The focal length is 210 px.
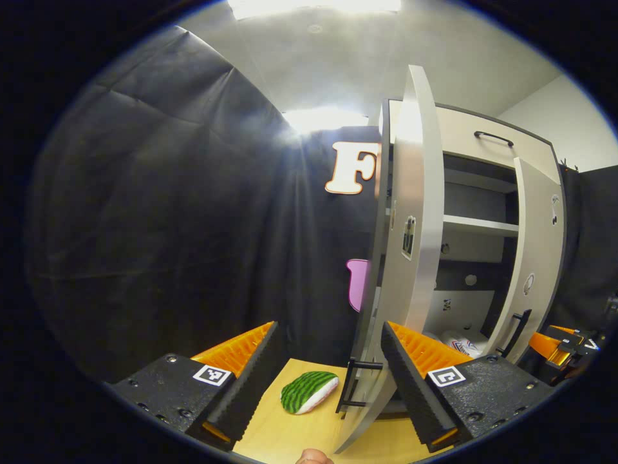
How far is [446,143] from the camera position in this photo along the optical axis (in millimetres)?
168

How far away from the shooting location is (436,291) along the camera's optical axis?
0.907 feet

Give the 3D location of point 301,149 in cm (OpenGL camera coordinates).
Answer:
(-3.6, 36.8, -75.8)

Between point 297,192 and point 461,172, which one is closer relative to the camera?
point 461,172

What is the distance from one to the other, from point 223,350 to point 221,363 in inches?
0.49

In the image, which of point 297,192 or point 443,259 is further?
point 297,192

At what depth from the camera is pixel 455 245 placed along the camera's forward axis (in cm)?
27.0

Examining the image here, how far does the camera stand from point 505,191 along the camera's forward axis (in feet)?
0.730

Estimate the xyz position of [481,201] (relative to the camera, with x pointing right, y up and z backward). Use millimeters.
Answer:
(289, 61, -255)

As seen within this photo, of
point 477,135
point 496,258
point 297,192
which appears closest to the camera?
point 477,135

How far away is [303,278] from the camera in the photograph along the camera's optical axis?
0.720m

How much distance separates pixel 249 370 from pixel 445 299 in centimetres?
32.5

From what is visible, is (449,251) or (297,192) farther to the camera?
(297,192)

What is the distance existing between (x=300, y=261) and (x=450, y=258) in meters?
0.524

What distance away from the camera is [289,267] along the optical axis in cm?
73.5

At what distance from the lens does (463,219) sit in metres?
0.170

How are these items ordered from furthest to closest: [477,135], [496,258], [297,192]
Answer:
[297,192]
[496,258]
[477,135]

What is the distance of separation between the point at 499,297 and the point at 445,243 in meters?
0.154

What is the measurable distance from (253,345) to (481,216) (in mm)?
376

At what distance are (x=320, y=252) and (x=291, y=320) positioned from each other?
0.324m

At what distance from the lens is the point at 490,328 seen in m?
0.210

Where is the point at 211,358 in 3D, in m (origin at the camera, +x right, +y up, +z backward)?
(-0.055, -0.075, -0.081)

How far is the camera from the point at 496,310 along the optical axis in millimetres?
212
